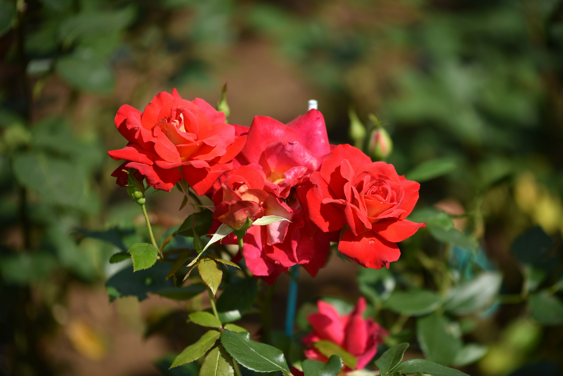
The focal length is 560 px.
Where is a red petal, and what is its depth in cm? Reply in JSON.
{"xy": [369, 249], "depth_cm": 30.8}
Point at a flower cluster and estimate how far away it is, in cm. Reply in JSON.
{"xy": [272, 184], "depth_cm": 30.6}
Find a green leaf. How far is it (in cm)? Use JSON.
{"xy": [253, 353], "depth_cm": 32.3}
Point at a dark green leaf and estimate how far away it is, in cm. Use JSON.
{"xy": [474, 293], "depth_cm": 45.9}
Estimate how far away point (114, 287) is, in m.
0.38
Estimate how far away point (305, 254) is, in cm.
31.3
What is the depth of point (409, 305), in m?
0.43
